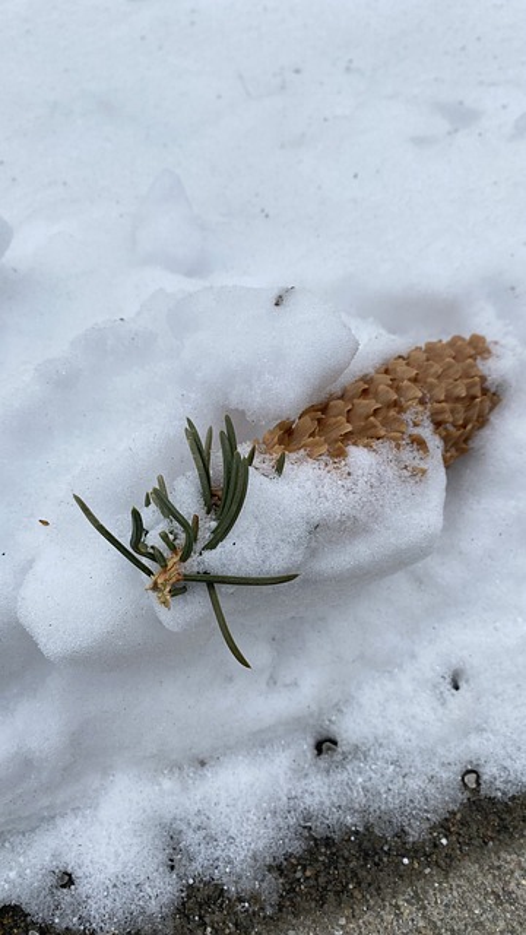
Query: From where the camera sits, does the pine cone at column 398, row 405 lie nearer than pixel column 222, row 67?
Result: Yes
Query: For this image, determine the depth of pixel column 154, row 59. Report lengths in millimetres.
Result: 384
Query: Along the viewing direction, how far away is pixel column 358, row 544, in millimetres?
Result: 319
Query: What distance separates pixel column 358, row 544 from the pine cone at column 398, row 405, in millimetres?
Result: 39
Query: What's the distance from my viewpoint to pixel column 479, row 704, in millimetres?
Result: 346
